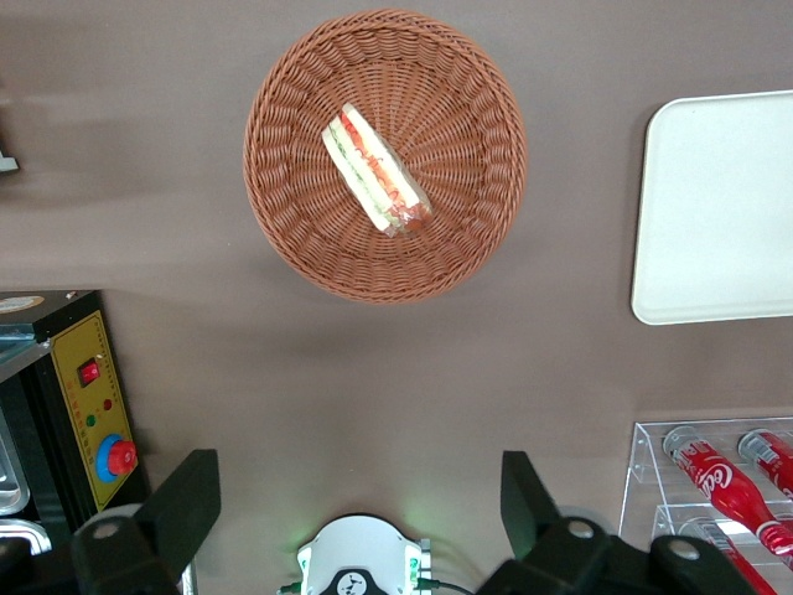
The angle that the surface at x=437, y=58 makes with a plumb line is 24 degrees.
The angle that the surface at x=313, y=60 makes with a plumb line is 28 degrees.
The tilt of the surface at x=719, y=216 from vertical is 90 degrees.
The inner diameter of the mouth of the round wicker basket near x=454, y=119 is 27.2 cm.
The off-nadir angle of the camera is 19 degrees.
